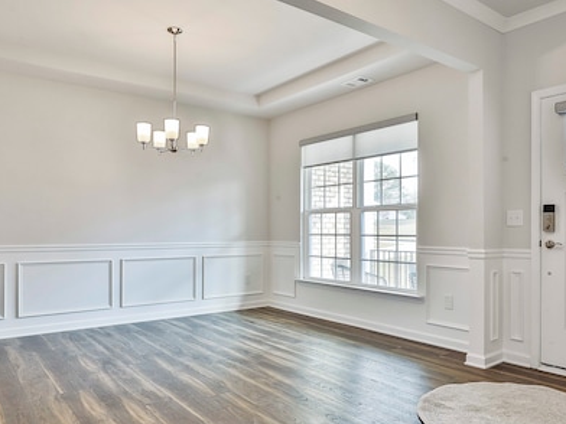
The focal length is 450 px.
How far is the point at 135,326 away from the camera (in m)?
5.00

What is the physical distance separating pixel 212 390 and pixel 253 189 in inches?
146

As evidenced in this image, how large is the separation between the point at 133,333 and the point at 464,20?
4.19 meters

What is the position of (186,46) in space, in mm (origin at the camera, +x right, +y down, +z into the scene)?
(-894, -1537, 4323)

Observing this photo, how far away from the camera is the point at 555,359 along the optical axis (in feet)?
10.8

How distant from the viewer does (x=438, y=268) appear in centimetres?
419

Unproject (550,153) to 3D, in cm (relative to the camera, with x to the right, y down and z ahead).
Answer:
(205, -44, 341)

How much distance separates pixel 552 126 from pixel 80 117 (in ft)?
15.1

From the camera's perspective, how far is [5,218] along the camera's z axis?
4.59 meters

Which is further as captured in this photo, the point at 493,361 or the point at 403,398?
the point at 493,361

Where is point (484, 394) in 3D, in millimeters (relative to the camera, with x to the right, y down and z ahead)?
(1313, 1192, 2814)

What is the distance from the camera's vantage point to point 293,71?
4.99m

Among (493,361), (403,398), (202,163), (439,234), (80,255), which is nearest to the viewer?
(403,398)

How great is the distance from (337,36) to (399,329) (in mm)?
2866

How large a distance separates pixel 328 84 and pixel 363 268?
2.06m

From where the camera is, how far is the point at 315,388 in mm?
2987

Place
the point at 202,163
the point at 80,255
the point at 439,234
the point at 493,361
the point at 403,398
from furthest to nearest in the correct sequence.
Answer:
the point at 202,163, the point at 80,255, the point at 439,234, the point at 493,361, the point at 403,398

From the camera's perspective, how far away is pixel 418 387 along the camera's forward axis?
2988mm

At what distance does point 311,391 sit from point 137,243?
3204mm

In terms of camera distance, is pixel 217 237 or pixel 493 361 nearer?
pixel 493 361

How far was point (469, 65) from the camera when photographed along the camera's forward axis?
353cm

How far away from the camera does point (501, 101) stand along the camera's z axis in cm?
374

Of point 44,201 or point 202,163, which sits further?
point 202,163
